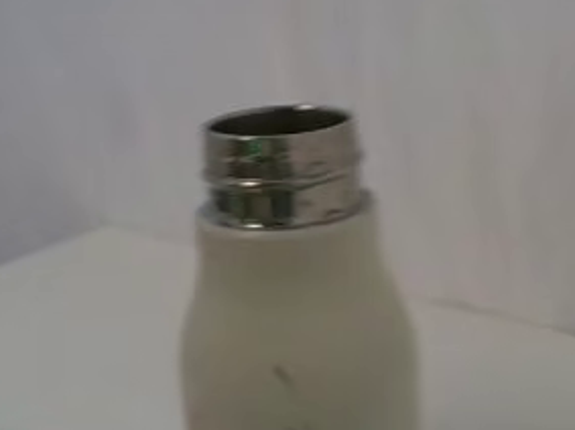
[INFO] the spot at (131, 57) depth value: 729 millimeters
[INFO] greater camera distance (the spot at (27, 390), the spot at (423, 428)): the spot at (27, 390)
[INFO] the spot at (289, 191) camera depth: 188 millimeters
